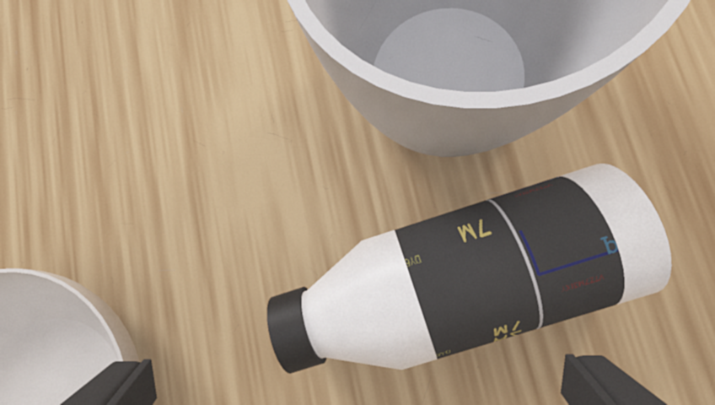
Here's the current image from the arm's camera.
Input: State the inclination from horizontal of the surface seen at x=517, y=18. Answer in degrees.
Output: 74
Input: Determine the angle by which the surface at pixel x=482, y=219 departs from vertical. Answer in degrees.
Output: 46
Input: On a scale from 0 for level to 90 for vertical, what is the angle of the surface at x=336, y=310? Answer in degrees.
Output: 26
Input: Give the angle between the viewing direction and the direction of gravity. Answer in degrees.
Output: 12
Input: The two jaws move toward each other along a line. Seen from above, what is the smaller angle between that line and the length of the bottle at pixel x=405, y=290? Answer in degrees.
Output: 17
